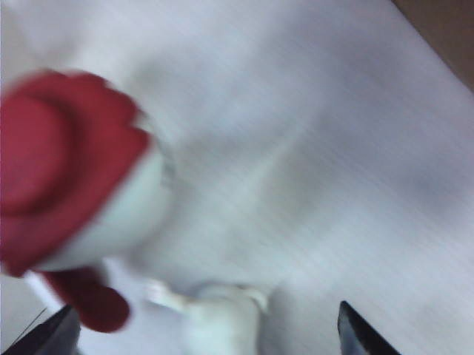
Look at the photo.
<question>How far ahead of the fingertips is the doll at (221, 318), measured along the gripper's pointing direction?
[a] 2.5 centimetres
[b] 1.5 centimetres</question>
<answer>a</answer>
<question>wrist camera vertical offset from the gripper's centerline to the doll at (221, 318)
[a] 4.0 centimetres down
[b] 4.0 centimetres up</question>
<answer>a</answer>
